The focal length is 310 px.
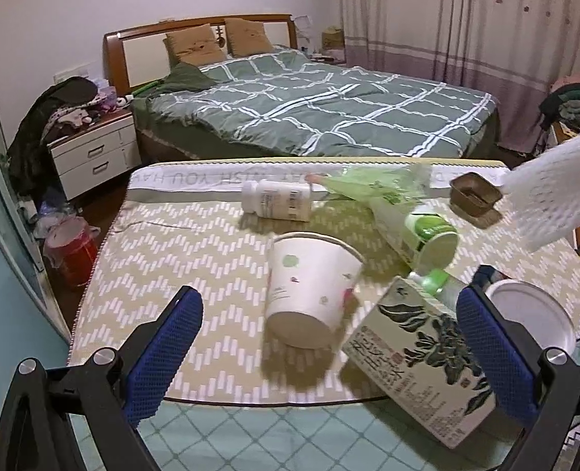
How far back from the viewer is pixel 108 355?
7.2 cm

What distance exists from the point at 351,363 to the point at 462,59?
125.12 inches

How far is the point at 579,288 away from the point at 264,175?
1.537 ft

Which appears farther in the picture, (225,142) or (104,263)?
(225,142)

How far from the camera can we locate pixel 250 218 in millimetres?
396

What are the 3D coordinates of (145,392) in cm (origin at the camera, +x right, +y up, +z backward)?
(-4.1, -4.4, -7.2)

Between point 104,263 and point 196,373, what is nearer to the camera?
point 196,373

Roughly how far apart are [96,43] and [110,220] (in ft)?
4.08

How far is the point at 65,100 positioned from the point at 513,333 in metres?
2.07

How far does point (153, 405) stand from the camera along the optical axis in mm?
75

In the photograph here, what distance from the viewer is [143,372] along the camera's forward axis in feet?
0.24

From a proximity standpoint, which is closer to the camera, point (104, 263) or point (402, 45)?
point (104, 263)

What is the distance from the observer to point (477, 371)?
0.535 feet

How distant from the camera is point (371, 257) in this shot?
0.34 metres

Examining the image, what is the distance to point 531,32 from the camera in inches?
68.00

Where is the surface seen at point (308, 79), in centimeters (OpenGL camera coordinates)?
(10.0, 98.7, -182.2)

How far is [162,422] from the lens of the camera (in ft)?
0.64
